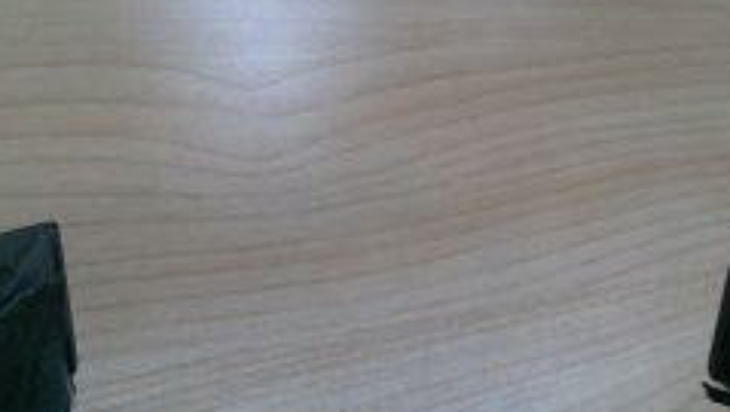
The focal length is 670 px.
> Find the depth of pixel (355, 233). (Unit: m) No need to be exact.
~0.15 meters.
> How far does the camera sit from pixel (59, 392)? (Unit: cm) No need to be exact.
~8 centimeters.
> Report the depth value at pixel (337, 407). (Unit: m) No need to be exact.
~0.12 meters.
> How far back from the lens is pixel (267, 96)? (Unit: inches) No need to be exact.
~7 inches.
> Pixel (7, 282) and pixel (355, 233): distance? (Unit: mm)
~83 millimeters.
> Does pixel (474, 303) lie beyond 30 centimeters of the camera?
No.
